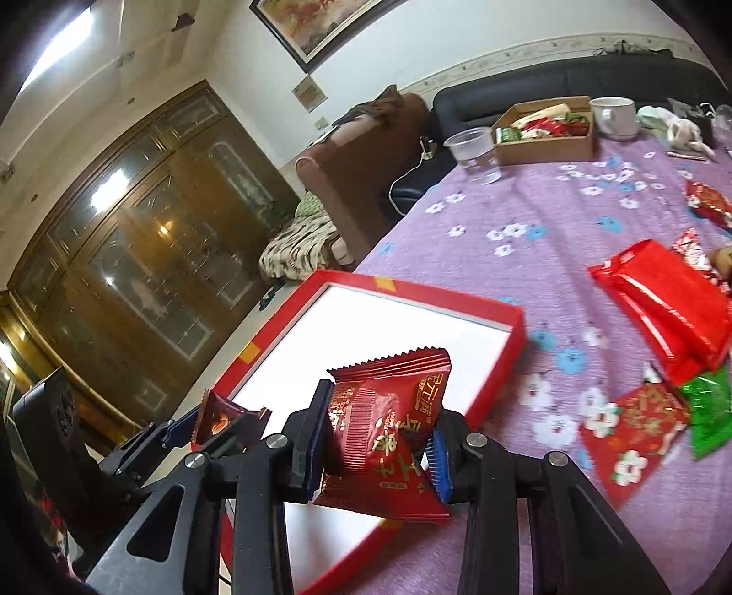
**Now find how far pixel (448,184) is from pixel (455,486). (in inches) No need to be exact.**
17

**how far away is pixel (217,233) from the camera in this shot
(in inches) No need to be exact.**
101

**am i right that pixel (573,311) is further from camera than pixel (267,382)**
no

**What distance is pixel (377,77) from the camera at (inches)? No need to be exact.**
57

